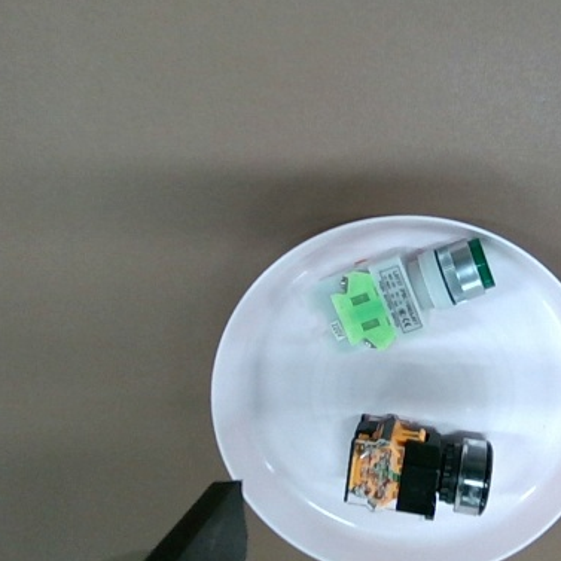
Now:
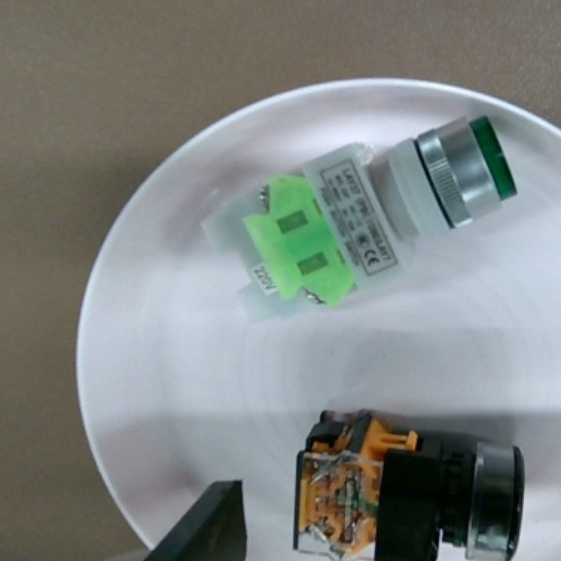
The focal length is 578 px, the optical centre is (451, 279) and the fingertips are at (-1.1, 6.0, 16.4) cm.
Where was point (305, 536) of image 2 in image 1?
[352, 493]
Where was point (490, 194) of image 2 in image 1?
[478, 287]
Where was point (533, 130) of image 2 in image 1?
[507, 247]
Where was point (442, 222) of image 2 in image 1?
[449, 301]
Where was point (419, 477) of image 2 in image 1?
[426, 458]
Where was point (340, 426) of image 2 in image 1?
[375, 424]
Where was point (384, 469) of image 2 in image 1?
[405, 452]
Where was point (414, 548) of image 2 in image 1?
[421, 503]
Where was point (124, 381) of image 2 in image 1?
[235, 388]
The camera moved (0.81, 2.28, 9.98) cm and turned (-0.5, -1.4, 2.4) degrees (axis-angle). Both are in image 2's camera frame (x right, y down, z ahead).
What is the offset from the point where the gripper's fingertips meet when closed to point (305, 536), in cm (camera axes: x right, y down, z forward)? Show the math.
Match in image 1: (352, 493)
Lens distortion: small
Corrected for the turn = (352, 493) rotated by (0.5, 1.4, -2.4) degrees = (376, 490)
Disparity in x = 376 - 305 = 71 px
Pixels from centre = 376 - 451 = -75 px
Depth = (focal length * move right - pixels from centre * move ahead) / disparity = (578 * 0.81 - (-75) * 9.98) / 71 = (468.18 - (-748.5)) / 71 = 1216.68 / 71 = 17.1 cm
Right of the camera = (x - centre x) * depth / focal length = (305 - 451) * 17.1 / 578 = -4.3 cm
Down from the camera = (y - centre y) * depth / focal length = (536 - 279) * 17.1 / 578 = 7.6 cm
Offset = (right, down, depth) - fingertips = (-4.3, 7.6, 17.1) - (-1.1, 6.0, 16.4) = (-3.2, 1.6, 0.7) cm
If I closed now, would that point be between the fingertips? maybe
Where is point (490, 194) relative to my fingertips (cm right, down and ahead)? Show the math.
Match in image 1: (478, 287)
Lens distortion: small
Corrected for the turn = (478, 287) rotated by (0.5, 1.4, -2.4) degrees = (492, 281)
Disparity in y = 281 - 194 = 87 px
Pixels from centre = 281 - 279 = 2 px
Depth = (focal length * move down - pixels from centre * move ahead) / disparity = (578 * 2.28 - 2 * 9.98) / 87 = (1317.84 - 19.96) / 87 = 1297.88 / 87 = 14.9 cm
Right of the camera = (x - centre x) * depth / focal length = (490 - 451) * 14.9 / 578 = 1.0 cm
Down from the camera = (y - centre y) * depth / focal length = (194 - 279) * 14.9 / 578 = -2.2 cm
Offset = (right, down, depth) - fingertips = (1.0, -2.2, 14.9) - (-1.1, 6.0, 16.4) = (2.1, -8.2, -1.5) cm
If I closed now, would that point be between the fingertips? no
